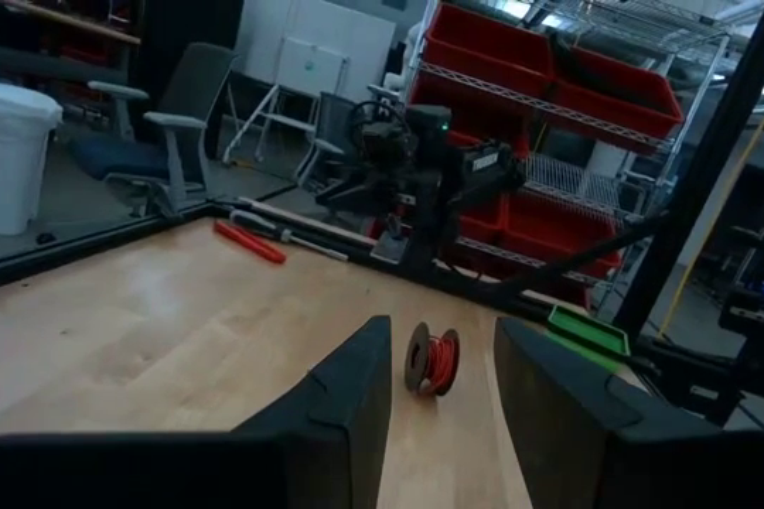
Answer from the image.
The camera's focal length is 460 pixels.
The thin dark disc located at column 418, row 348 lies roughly 36 cm from the fingertips.
